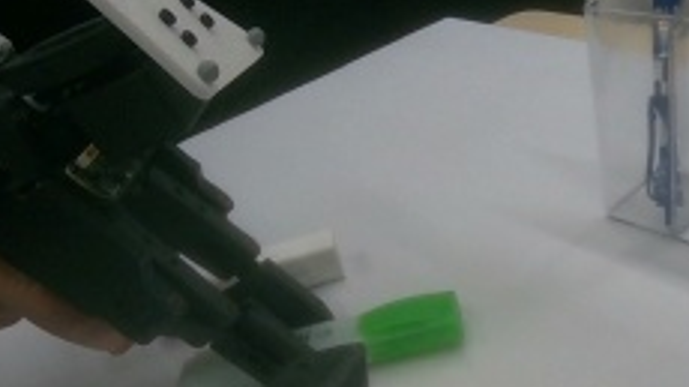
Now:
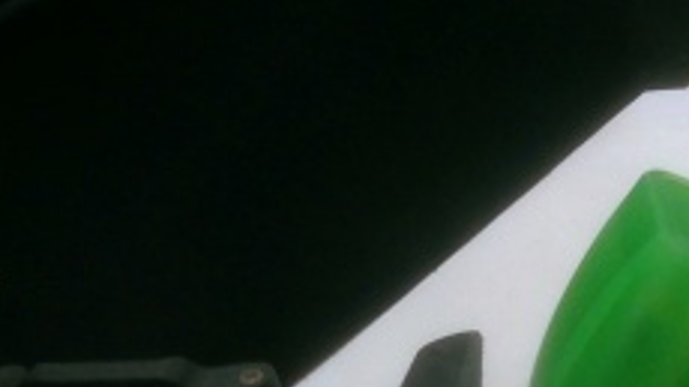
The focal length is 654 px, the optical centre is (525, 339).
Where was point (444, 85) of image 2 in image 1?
out of view
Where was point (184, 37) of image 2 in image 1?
out of view
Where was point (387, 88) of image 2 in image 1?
out of view
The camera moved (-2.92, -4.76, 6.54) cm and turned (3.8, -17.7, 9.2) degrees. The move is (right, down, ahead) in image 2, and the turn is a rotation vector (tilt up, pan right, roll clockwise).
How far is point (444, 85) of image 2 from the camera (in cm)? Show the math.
Same point in image 1: out of view, so can't triangulate
Depth by eye ~ 99.2 cm
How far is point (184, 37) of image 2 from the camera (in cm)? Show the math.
Same point in image 1: out of view, so can't triangulate
Depth by eye ~ 80.1 cm
